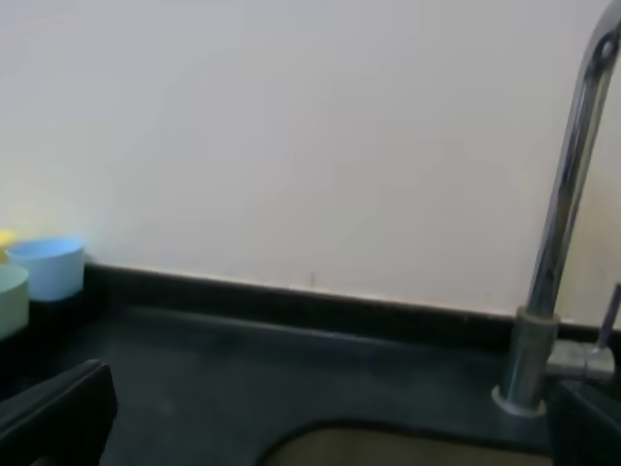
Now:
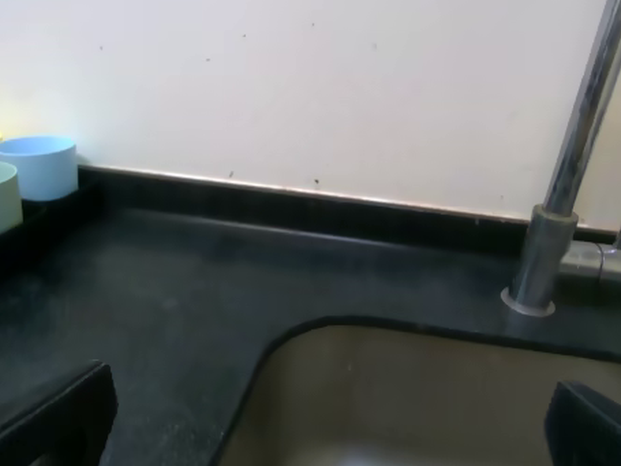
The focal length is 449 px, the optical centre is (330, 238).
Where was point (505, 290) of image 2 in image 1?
[496, 389]
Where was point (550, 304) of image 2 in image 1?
[541, 403]
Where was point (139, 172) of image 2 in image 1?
[143, 271]
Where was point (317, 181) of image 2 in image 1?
[313, 278]
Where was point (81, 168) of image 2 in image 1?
[87, 267]
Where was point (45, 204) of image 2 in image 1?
[51, 305]
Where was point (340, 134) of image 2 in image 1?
[334, 237]
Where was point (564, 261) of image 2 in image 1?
[550, 361]
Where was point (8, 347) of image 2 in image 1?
hidden
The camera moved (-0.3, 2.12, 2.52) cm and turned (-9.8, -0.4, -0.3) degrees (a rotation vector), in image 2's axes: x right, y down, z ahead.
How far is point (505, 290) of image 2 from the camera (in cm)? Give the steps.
In image 1: (496, 389)
Lens distortion: small
Corrected for the turn = (496, 389) rotated by (9.8, 0.4, 0.3) degrees = (492, 309)
Disparity in y = 309 − 290 = 19 px
Pixels from centre = 309 − 238 = 71 px
Depth = (focal length × move down − pixels from centre × move ahead) / disparity = (449 × 2.12 − 71 × 2.52) / 19 = (951.88 − 178.92) / 19 = 772.96 / 19 = 40.7 cm
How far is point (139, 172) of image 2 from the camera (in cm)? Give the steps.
In image 1: (143, 271)
Lens distortion: small
Corrected for the turn = (143, 271) rotated by (9.8, 0.4, 0.3) degrees = (146, 193)
Disparity in y = 193 − 172 = 21 px
Pixels from centre = 193 − 238 = -45 px
Depth = (focal length × move down − pixels from centre × move ahead) / disparity = (449 × 2.12 − (-45) × 2.52) / 21 = (951.88 − (-113.4)) / 21 = 1065.28 / 21 = 50.7 cm
